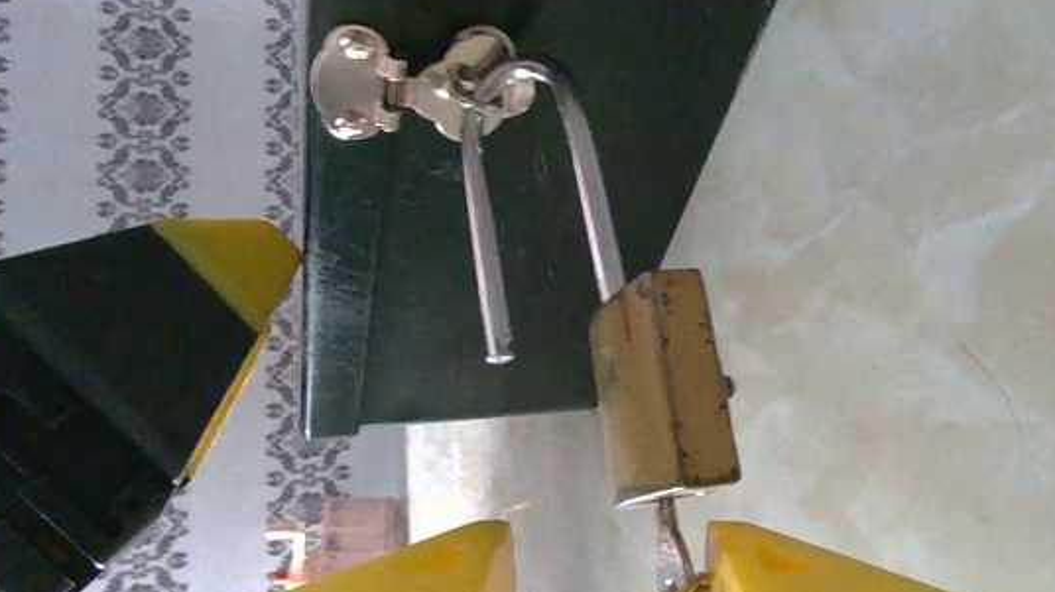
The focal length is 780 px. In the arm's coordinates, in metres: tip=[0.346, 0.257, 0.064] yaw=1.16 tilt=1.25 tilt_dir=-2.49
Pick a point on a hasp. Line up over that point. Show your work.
Hasp: pixel (398, 83)
Going straight down, the gripper lands at: (950, 511)
Error right in the image: about -0.051 m
Error up in the image: about 0.069 m
Image right, in the arm's axes = (cos(yaw), sin(yaw)) = (cos(1.16), sin(1.16)) = (0.399, 0.917)
Image up, in the arm's axes = (-sin(yaw), cos(yaw)) = (-0.917, 0.399)
Move = error right * image right + error up * image up = -0.051 * (0.399, 0.917) + 0.069 * (-0.917, 0.399) = (-0.084, -0.019) m
New position = tip + move = (0.346, 0.257) + (-0.084, -0.019) = (0.262, 0.238) m
Distance to move = sqrt((-0.084)^2 + (-0.019)^2) = 0.086 m
Lined up before the move (within 0.02 m)? 0.086 >= 0.02, so no
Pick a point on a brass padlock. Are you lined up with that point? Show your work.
Brass padlock: pixel (660, 378)
Going straight down, the gripper lands at: (950, 511)
Error right in the image: about 0.008 m (measured parallel to the ground, though from here the point appears left of the landing spot)
Error up in the image: about 0.023 m
Image right, in the arm's axes = (cos(yaw), sin(yaw)) = (cos(1.16), sin(1.16)) = (0.399, 0.917)
Image up, in the arm's axes = (-sin(yaw), cos(yaw)) = (-0.917, 0.399)
Move = error right * image right + error up * image up = 0.008 * (0.399, 0.917) + 0.023 * (-0.917, 0.399) = (-0.018, 0.017) m
New position = tip + move = (0.346, 0.257) + (-0.018, 0.017) = (0.328, 0.274) m
Distance to move = sqrt((-0.018)^2 + 0.017^2) = 0.025 m
Lined up (within 0.02 m)? 0.025 >= 0.02, so no
